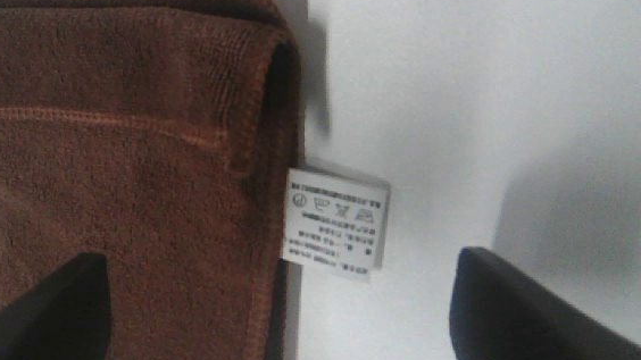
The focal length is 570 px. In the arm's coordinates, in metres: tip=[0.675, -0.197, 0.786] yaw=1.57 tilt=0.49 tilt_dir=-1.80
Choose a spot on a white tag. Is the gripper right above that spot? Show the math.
White tag: at (334, 222)
Going straight down, the gripper lands at: (318, 251)
Gap right in the picture ≈ 0.004 m
Gap up in the picture ≈ 0.008 m
Picture right, in the arm's axes = (cos(yaw), sin(yaw)) = (cos(1.57), sin(1.57)) = (0.001, 1.000)
Picture up, in the arm's axes = (-sin(yaw), cos(yaw)) = (-1.000, 0.001)
Move = gap right × picture right + gap up × picture up = 0.004 × (0.001, 1.000) + 0.008 × (-1.000, 0.001) = (-0.008, 0.004) m
Target = tip + move = (0.675, -0.197) + (-0.008, 0.004) = (0.667, -0.193) m
Distance to move = √((-0.008)² + 0.004²) = 0.009 m
Lined up (within 0.02 m)? 0.009 < 0.02, so yes
